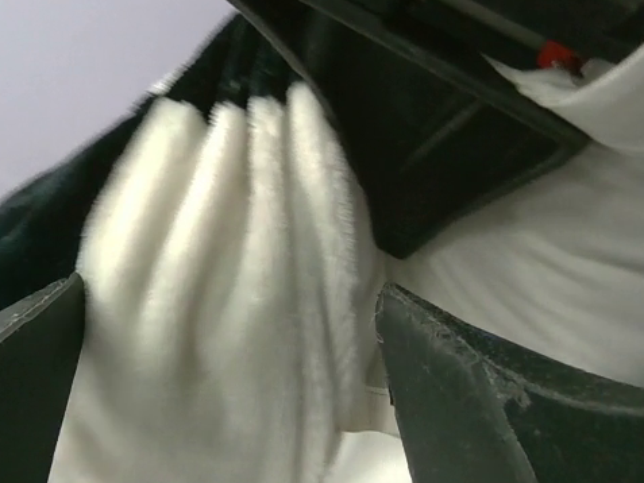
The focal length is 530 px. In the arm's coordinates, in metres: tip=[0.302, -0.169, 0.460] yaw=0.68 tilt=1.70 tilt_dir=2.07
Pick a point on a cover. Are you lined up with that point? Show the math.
Cover: pixel (219, 308)
Spot straight below the gripper: (238, 290)
Gap right in the image ≈ -0.003 m
Gap up in the image ≈ -0.007 m
Image right, in the arm's axes = (cos(yaw), sin(yaw)) = (cos(0.68), sin(0.68)) = (0.778, 0.629)
Image up, in the arm's axes = (-sin(yaw), cos(yaw)) = (-0.629, 0.778)
Move = gap right × image right + gap up × image up = -0.003 × (0.778, 0.629) + (-0.007) × (-0.629, 0.778) = (0.002, -0.007) m
Goal = tip + move = (0.302, -0.169) + (0.002, -0.007) = (0.304, -0.176) m
Distance to move = √(0.002² + (-0.007)²) = 0.007 m
Lined up (within 0.02 m)? 0.007 < 0.02, so yes
